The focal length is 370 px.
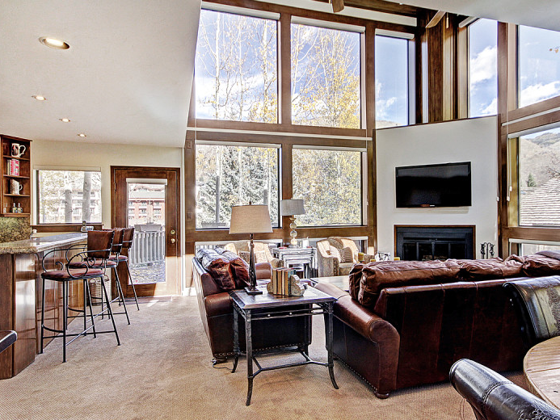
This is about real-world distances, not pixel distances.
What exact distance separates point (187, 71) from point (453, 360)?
2.88m

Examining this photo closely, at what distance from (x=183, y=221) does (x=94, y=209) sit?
4.35 feet

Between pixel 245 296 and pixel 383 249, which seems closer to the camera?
pixel 245 296

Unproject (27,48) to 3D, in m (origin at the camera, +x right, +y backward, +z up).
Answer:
(-1.58, -2.35, 1.02)

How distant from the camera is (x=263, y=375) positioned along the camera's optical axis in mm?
2892

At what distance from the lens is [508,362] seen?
2.71 meters

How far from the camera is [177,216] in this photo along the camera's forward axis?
237 inches

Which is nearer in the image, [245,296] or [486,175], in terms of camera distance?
[245,296]

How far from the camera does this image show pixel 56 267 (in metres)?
4.08

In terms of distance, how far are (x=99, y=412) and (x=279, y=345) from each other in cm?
144

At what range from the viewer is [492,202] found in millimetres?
5978

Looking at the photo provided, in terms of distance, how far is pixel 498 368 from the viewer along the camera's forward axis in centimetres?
270

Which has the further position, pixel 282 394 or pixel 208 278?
pixel 208 278

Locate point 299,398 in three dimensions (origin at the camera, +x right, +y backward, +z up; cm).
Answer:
(13, -251, -129)

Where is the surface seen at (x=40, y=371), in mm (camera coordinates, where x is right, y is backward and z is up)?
(-1953, -3051, -1320)

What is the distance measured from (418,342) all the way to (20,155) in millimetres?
5457

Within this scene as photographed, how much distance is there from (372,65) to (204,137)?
3.66 metres

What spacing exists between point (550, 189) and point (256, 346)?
8.52 ft

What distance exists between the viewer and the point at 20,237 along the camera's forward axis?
5247mm

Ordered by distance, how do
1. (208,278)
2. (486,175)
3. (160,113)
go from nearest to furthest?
(208,278), (160,113), (486,175)

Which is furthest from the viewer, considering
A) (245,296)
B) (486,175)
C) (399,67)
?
(399,67)

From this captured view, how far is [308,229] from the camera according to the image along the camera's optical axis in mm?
6755

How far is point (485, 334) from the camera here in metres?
2.61
